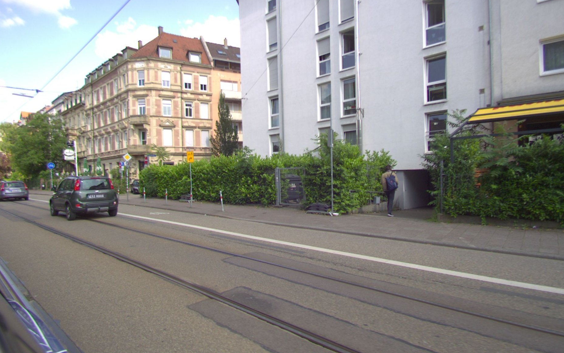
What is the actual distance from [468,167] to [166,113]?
1614 inches

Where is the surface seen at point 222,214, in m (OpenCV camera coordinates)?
(-2.50, 1.55, 12.80)

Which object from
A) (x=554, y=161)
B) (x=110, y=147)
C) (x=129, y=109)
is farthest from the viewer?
(x=110, y=147)

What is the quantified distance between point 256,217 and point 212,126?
30.8m

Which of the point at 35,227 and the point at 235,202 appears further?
the point at 235,202

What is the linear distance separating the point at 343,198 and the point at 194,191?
9838 millimetres

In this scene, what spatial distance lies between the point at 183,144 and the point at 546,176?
120ft

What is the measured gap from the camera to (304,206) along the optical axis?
1260 cm

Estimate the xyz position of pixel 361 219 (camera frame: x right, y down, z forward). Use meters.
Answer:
(2.72, 1.42, 10.52)

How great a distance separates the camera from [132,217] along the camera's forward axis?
11960mm

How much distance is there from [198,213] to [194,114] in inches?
1132

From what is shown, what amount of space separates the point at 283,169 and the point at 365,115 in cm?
646

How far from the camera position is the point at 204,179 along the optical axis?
56.4ft

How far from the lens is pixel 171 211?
14.8 metres

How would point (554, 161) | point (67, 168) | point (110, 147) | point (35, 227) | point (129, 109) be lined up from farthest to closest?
point (67, 168) → point (110, 147) → point (129, 109) → point (35, 227) → point (554, 161)

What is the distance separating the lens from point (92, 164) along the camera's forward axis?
46524 millimetres

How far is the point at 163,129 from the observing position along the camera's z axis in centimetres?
3744

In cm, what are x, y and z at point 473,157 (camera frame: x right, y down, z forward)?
(598, -57, 960)

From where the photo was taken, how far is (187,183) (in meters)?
18.2

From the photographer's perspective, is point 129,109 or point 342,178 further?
point 129,109

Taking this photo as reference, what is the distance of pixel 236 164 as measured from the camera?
1598 centimetres

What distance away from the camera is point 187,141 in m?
39.1

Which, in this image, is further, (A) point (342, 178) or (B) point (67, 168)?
(B) point (67, 168)
